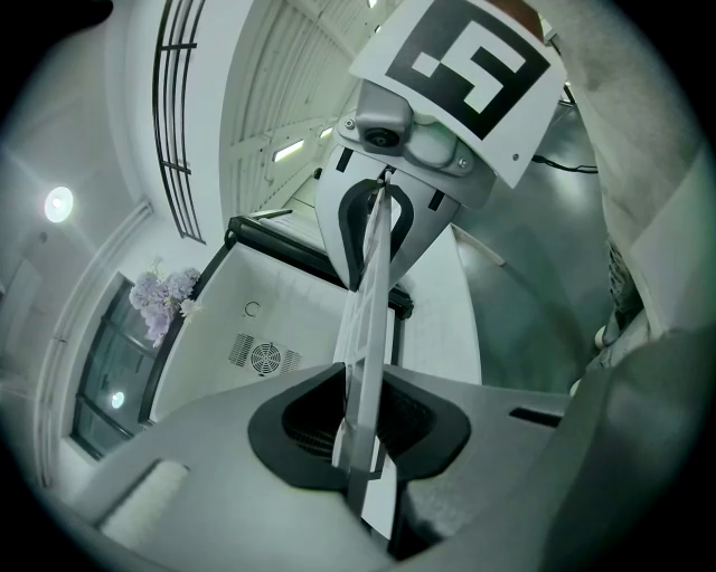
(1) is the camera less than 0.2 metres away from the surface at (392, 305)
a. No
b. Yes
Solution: a
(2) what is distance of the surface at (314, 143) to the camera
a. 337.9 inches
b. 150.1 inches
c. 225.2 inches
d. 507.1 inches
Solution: b
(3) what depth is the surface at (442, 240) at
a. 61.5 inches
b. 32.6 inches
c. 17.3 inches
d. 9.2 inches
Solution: c
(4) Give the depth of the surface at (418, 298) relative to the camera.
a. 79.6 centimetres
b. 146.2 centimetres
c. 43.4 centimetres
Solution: c
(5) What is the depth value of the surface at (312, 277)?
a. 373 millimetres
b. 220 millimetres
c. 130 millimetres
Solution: a
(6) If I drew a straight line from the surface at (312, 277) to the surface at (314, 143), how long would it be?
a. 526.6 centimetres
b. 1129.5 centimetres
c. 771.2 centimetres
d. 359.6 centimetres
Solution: a
